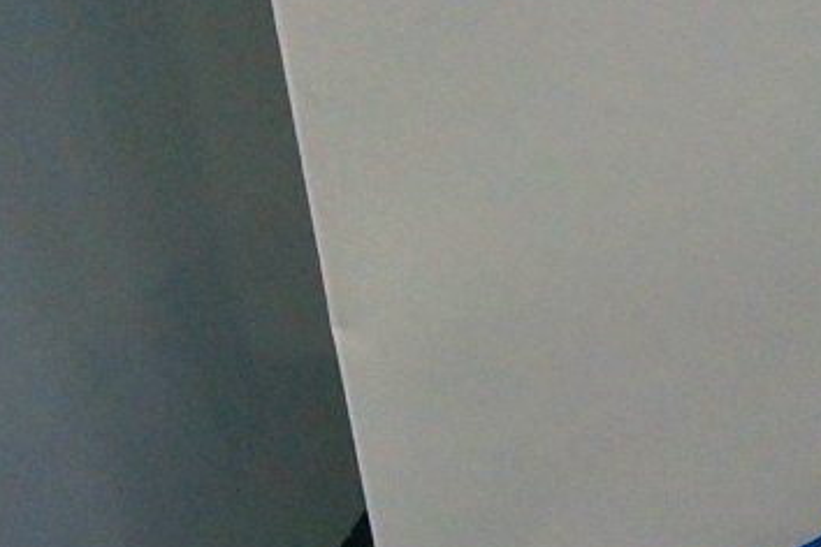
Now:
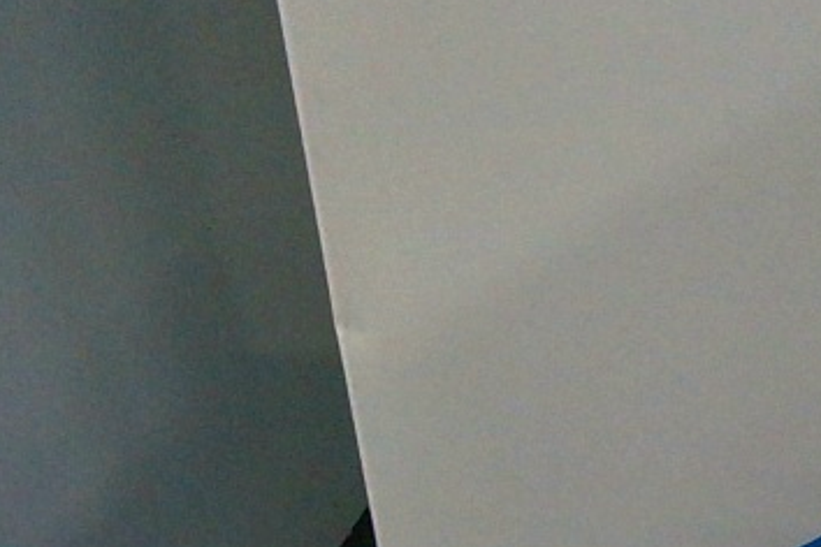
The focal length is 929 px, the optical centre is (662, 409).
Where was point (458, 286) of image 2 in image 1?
[454, 287]
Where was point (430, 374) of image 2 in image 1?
[427, 375]
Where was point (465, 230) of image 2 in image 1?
[461, 232]
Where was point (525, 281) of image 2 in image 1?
[521, 282]
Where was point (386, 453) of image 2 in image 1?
[383, 454]
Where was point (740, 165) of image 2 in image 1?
[736, 166]
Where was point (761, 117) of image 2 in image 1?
[756, 117]
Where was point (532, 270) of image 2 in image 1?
[528, 271]
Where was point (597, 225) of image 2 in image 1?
[593, 227]
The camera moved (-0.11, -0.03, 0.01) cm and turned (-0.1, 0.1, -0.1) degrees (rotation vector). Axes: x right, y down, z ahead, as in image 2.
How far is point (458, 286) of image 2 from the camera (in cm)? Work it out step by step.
In image 1: (454, 287)
Lens distortion: small
With the camera's turn undone = (454, 287) rotated by (0.1, -0.1, 0.1) degrees = (452, 285)
Parallax in x = 452 − 458 = -6 px, too small to triangulate
Depth ≈ 21.0 cm
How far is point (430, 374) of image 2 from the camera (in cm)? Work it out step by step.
In image 1: (427, 375)
Lens distortion: small
With the camera's turn undone = (427, 375) rotated by (0.1, -0.1, 0.1) degrees = (425, 373)
Parallax in x = 425 − 430 = -5 px, too small to triangulate
Depth ≈ 22.3 cm
